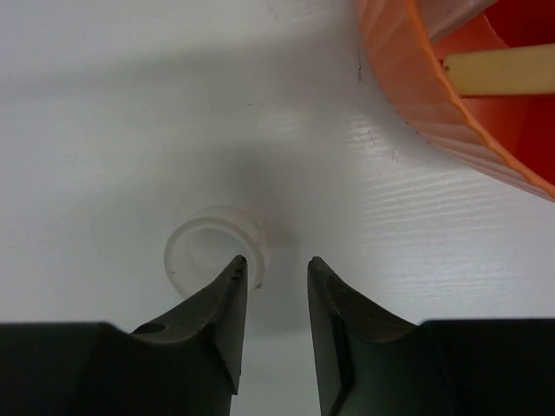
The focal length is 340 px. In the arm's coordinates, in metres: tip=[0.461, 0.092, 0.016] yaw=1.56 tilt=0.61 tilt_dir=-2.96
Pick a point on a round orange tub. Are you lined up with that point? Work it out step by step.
Round orange tub: at (416, 78)
Spot straight below the gripper: (284, 242)
Offset right in the image ≈ 0.041 m
Offset up in the image ≈ 0.069 m
Image right, in the arm's axes = (cos(yaw), sin(yaw)) = (cos(1.56), sin(1.56)) = (0.011, 1.000)
Image up, in the arm's axes = (-sin(yaw), cos(yaw)) = (-1.000, 0.011)
Move = offset right × image right + offset up × image up = 0.041 × (0.011, 1.000) + 0.069 × (-1.000, 0.011) = (-0.069, 0.042) m
Target = tip + move = (0.461, 0.092) + (-0.069, 0.042) = (0.392, 0.134) m
Distance to move = √((-0.069)² + 0.042²) = 0.081 m
Lined up (within 0.02 m)? 0.081 ≥ 0.02, so no
